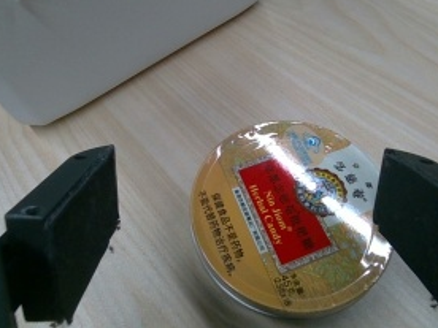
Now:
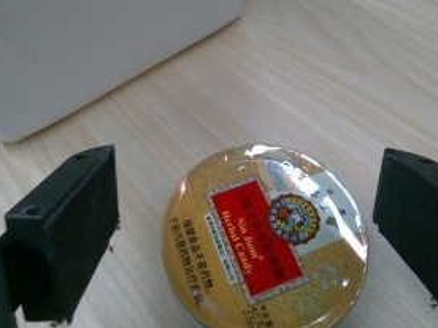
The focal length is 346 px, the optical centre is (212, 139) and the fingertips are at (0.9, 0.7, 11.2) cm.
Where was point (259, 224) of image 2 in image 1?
[287, 197]
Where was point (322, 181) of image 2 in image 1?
[348, 155]
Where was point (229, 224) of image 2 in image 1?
[257, 197]
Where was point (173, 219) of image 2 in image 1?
[202, 193]
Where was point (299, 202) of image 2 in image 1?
[325, 175]
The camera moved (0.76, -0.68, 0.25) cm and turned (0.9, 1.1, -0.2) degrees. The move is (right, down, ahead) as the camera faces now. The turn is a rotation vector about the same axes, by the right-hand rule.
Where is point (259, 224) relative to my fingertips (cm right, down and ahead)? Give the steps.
Match in image 1: (287, 197)
Lens distortion: small
Without the rotation = (287, 197) rotated by (-0.9, -1.1, 0.2) degrees = (280, 203)
Disparity in x = 280 − 259 = 21 px
Pixels from centre = 280 − 212 = 68 px
Depth = (focal length × move right − pixels from centre × move ahead) ÷ disparity = (346 × 0.76 − 68 × 0.25) ÷ 21 = (262.96 − 17) ÷ 21 = 245.96 ÷ 21 = 11.7 cm
Right of the camera = (x − centre x) × depth ÷ focal length = (259 − 212) × 11.7 ÷ 346 = 1.6 cm
Down from the camera = (y − centre y) × depth ÷ focal length = (224 − 139) × 11.7 ÷ 346 = 2.9 cm
Offset = (right, down, depth) − fingertips = (1.6, 2.9, 11.7) − (0.9, 0.7, 11.2) = (0.7, 2.2, 0.5) cm
If I closed now, would that point be between the fingertips? no
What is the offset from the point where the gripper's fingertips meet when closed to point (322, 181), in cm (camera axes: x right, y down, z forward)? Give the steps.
Match in image 1: (348, 155)
Lens distortion: small
Without the rotation = (348, 155) rotated by (-0.9, -1.1, 0.2) degrees = (340, 161)
Disparity in y = 161 − 181 = -20 px
Pixels from centre = 161 − 139 = 22 px
Depth = (focal length × move down − pixels from centre × move ahead) ÷ disparity = (346 × (-0.68) − 22 × 0.25) ÷ (-20) = (-235.28 − 5.5) ÷ (-20) = -240.78 ÷ (-20) = 12.0 cm
Right of the camera = (x − centre x) × depth ÷ focal length = (322 − 212) × 12.0 ÷ 346 = 3.8 cm
Down from the camera = (y − centre y) × depth ÷ focal length = (181 − 139) × 12.0 ÷ 346 = 1.5 cm
Offset = (right, down, depth) − fingertips = (3.8, 1.5, 12.0) − (0.9, 0.7, 11.2) = (2.9, 0.8, 0.8) cm
If I closed now, would that point be between the fingertips? maybe
